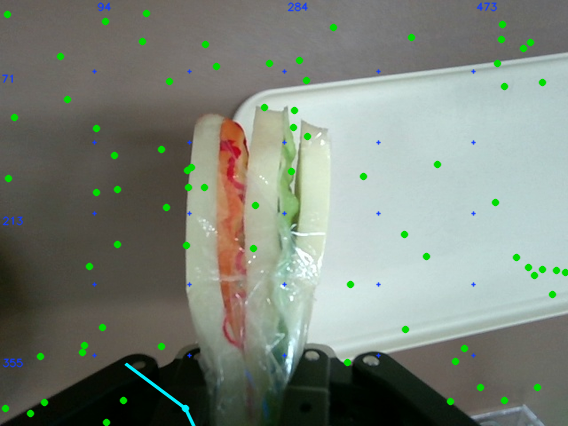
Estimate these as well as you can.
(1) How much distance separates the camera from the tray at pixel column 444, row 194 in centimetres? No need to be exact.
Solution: 31
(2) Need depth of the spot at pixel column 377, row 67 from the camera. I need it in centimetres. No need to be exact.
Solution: 26
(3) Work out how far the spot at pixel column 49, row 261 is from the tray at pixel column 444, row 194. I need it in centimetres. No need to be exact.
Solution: 34
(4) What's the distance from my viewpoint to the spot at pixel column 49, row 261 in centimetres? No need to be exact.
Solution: 27
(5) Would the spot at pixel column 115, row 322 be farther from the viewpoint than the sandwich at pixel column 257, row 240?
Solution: yes
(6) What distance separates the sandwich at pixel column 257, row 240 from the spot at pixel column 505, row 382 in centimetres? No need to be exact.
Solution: 46
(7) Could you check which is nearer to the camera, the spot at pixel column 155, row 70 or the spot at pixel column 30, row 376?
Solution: spot at pixel column 155, row 70
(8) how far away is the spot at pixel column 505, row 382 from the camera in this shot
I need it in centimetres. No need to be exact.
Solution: 42
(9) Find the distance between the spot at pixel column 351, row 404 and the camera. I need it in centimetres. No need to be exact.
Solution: 11
